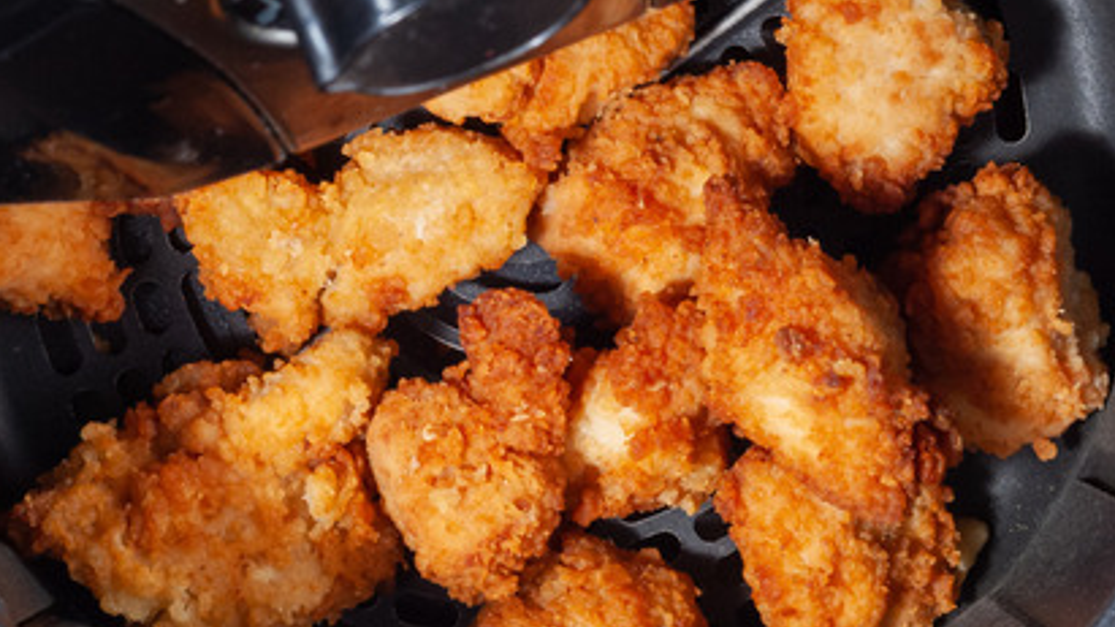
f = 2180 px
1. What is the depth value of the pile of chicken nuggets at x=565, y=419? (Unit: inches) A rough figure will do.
~15 in
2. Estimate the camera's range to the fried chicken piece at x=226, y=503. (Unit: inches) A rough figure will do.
~14 in
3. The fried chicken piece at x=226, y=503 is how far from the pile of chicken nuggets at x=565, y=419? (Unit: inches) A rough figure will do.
~2 in
